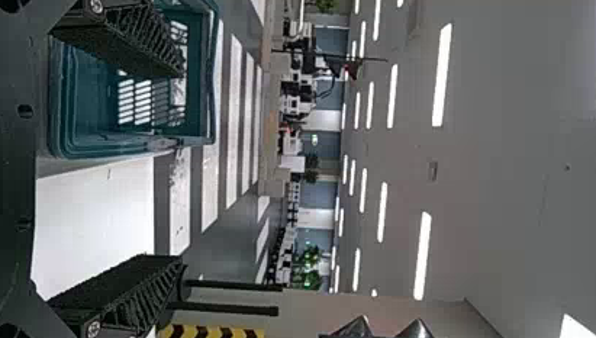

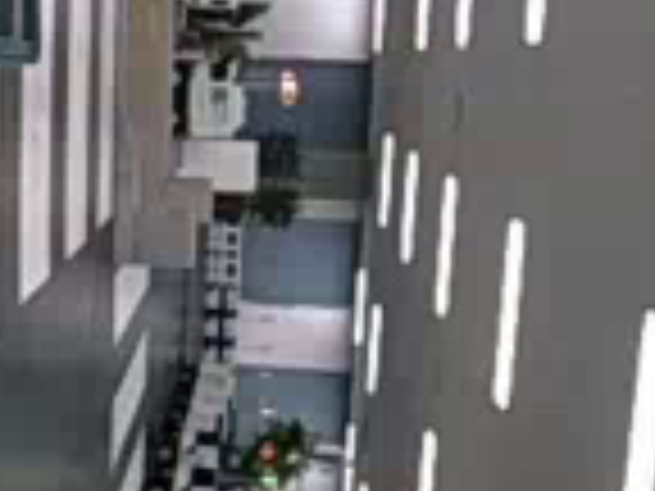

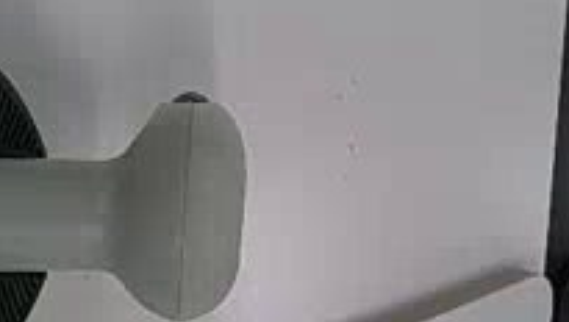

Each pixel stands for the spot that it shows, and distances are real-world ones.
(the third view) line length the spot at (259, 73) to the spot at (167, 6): 0.2 ft
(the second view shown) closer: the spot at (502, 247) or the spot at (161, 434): the spot at (502, 247)
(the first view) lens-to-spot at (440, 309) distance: 9.5 ft
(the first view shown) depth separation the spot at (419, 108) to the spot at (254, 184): 4.7 ft
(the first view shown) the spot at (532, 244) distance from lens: 7.4 ft
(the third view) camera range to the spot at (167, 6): 0.9 ft
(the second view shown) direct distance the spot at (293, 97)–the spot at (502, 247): 16.4 ft
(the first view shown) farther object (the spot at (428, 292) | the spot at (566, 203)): the spot at (428, 292)
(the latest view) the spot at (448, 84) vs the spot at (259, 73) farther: the spot at (448, 84)
